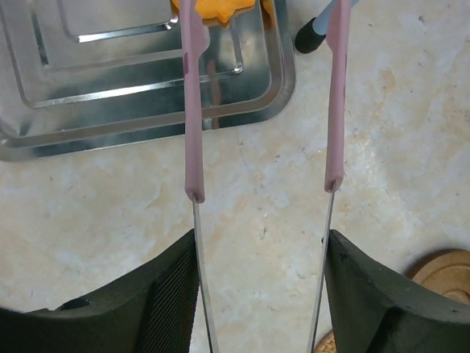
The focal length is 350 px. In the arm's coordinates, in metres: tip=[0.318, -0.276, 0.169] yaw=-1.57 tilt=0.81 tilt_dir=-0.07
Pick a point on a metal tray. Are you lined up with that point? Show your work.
Metal tray: at (64, 66)
Spot straight below the gripper: (250, 204)
Gap right in the image ~ -0.147 m
Gap up in the image ~ 0.111 m
Image right, in the arm's axes = (cos(yaw), sin(yaw)) = (cos(-1.57), sin(-1.57)) = (0.001, -1.000)
Image up, in the arm's axes = (-sin(yaw), cos(yaw)) = (1.000, 0.001)
Move = gap right * image right + gap up * image up = -0.147 * (0.001, -1.000) + 0.111 * (1.000, 0.001) = (0.111, 0.147) m
New position = tip + move = (0.318, -0.276) + (0.111, 0.147) = (0.429, -0.129) m
Length of the move = sqrt(0.111**2 + 0.147**2) = 0.184 m
Lined up (within 0.02 m)? 0.184 >= 0.02, so no
